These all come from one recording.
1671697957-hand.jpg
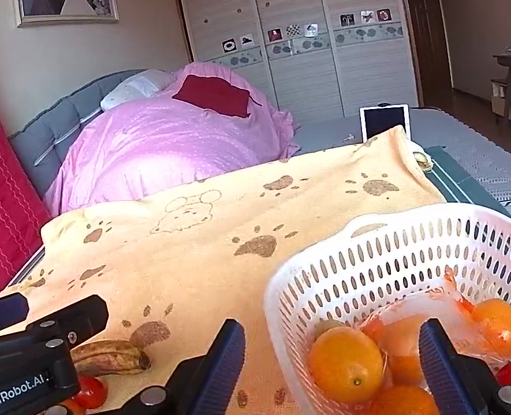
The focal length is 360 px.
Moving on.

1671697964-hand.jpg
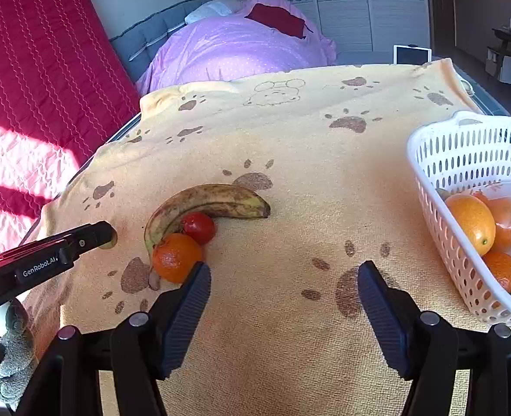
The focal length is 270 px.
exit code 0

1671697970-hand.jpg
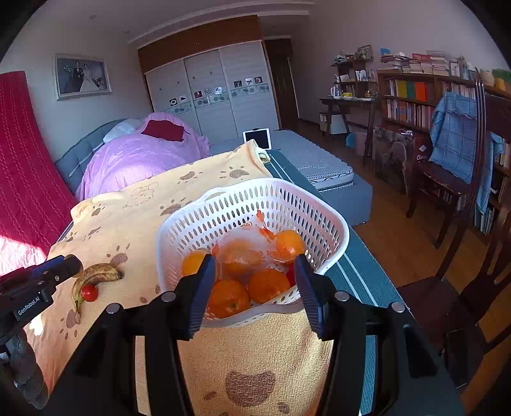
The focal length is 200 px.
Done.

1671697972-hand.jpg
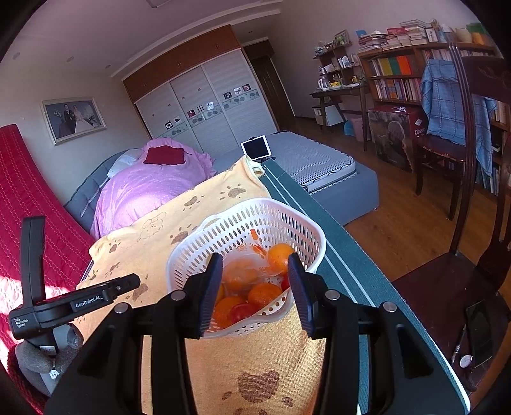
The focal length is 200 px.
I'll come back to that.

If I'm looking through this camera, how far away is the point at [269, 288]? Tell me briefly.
Depth: 0.6 ft.
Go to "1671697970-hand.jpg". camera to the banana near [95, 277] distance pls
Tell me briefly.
Somewhere near 0.7 ft.
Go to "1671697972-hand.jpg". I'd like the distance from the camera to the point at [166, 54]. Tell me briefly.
Depth: 8.7 ft.
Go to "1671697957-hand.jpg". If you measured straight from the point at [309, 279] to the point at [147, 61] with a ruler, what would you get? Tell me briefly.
Best guess: 10.4 ft.
